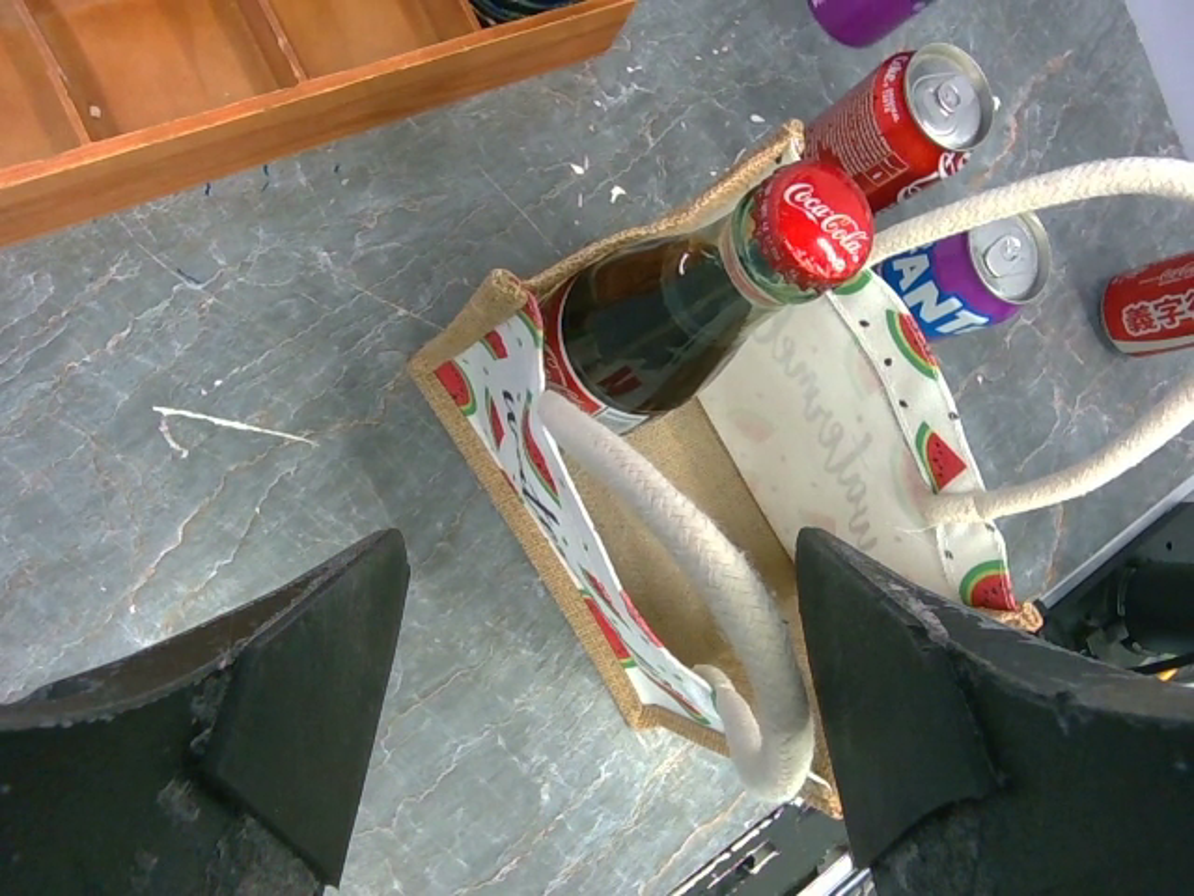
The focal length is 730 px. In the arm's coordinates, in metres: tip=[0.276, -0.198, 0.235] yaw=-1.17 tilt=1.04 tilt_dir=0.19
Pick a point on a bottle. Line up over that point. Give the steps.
Bottle: pixel (653, 327)
Spot straight below the gripper: (448, 541)
Gap right in the picture ≈ 0.030 m
Gap up in the picture ≈ 0.058 m
Picture right, in the arm's axes = (cos(yaw), sin(yaw)) = (cos(-1.17), sin(-1.17)) = (0.390, -0.921)
Picture up, in the arm's axes = (-sin(yaw), cos(yaw)) = (0.921, 0.390)
Move = gap right * picture right + gap up * picture up = 0.030 * (0.390, -0.921) + 0.058 * (0.921, 0.390) = (0.065, -0.005) m
Goal = tip + move = (0.276, -0.198) + (0.065, -0.005) = (0.341, -0.203) m
Distance to move = sqrt(0.065^2 + (-0.005)^2) = 0.065 m
Lined up before the move (within 0.02 m)? 0.065 >= 0.02, so no
